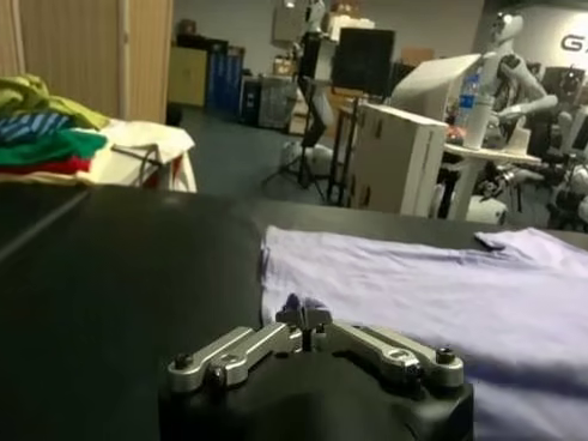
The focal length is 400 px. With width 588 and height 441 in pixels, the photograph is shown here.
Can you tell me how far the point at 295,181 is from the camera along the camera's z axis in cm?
368.8

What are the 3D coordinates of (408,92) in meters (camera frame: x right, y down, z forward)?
(0.779, -0.865, 2.681)

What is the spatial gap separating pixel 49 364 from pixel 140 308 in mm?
85

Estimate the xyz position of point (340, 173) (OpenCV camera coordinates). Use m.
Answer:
(0.431, -0.439, 3.670)

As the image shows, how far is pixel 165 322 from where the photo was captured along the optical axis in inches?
12.90

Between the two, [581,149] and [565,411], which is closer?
[565,411]

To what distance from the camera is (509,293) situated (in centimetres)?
44.7

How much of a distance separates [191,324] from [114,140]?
0.681m

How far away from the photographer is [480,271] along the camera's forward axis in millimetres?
496

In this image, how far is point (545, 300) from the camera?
44.0 cm

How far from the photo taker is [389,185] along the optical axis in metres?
1.514

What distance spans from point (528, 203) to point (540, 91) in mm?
1723

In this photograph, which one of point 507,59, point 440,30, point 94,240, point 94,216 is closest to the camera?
point 94,240

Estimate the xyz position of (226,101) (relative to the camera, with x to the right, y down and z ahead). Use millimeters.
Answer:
(-1261, -2232, 7359)

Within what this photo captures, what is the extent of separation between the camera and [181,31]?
23.232 feet

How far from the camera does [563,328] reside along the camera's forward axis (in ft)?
1.242

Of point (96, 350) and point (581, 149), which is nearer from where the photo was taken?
point (96, 350)

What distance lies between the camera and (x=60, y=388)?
24.9 cm

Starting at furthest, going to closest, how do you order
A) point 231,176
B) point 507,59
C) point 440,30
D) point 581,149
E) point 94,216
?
point 440,30 → point 231,176 → point 507,59 → point 581,149 → point 94,216

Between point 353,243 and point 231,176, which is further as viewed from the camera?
point 231,176

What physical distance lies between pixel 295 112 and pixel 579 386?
552.8 centimetres

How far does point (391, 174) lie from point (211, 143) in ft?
11.548

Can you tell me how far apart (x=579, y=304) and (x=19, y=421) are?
0.521 m
